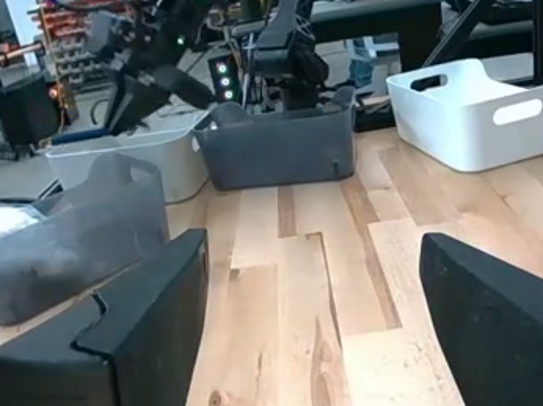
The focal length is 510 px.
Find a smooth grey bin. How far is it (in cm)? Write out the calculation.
Position in the image: (270, 149)
Edge pixels: (202, 152), (351, 132)
Size in pixels = √((351 - 202)² + (152 - 132)²) = 150 px
True size ≈ 15.5 cm
Distance = focal length · true size / size in pixels = 510 · 15.5 / 150 = 52.7 cm
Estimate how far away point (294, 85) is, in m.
0.590
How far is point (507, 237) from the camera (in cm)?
34.6
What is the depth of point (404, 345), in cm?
28.2
